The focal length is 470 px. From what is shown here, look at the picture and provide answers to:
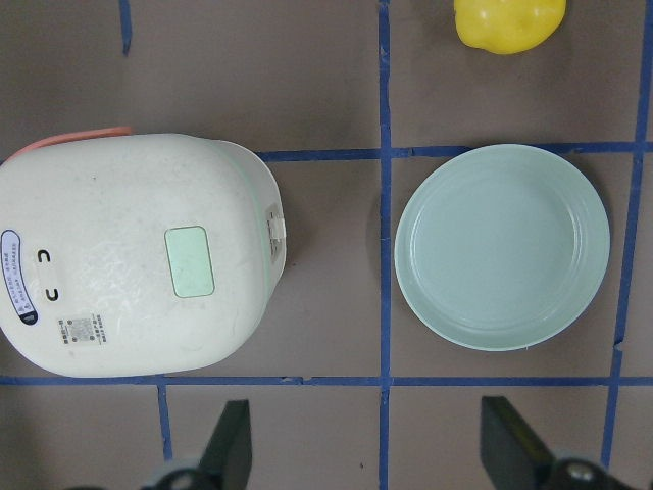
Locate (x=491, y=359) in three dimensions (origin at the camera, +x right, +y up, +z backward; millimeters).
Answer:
(167, -124, -496)

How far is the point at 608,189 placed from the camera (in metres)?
0.452

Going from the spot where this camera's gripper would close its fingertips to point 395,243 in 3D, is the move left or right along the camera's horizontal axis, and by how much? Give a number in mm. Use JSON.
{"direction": "right", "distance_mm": 49}

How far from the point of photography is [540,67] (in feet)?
1.423

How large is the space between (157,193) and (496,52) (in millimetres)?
312

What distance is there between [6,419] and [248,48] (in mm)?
501

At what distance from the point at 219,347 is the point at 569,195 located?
343 millimetres

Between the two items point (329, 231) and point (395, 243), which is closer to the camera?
point (395, 243)

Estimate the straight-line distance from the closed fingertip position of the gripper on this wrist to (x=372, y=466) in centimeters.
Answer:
41.9

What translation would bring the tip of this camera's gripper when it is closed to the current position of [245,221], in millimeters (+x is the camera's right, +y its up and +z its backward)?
(-67, 73, -142)

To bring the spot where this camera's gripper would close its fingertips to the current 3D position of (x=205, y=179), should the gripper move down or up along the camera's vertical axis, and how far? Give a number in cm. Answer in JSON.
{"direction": "up", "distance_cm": 9.9}

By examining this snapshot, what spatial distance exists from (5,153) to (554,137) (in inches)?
21.48

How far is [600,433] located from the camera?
50.5cm

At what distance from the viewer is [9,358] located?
0.527 metres

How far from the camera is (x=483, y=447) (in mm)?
152

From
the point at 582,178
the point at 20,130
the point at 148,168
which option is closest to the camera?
the point at 148,168

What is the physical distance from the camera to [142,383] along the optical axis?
0.526m

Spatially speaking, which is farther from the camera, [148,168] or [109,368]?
[109,368]

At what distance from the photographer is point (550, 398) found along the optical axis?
50.0 centimetres

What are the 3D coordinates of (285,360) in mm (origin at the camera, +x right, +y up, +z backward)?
(-51, -129, -510)

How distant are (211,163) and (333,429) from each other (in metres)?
0.352

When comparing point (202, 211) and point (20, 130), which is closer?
point (202, 211)

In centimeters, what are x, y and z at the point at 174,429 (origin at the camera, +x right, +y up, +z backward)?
(-17.9, -21.3, -53.5)

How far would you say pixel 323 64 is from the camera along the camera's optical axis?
1.460 feet

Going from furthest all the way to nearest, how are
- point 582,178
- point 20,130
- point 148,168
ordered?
point 20,130
point 582,178
point 148,168

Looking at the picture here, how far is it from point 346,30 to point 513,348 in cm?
34.5

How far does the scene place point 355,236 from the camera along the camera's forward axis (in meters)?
0.477
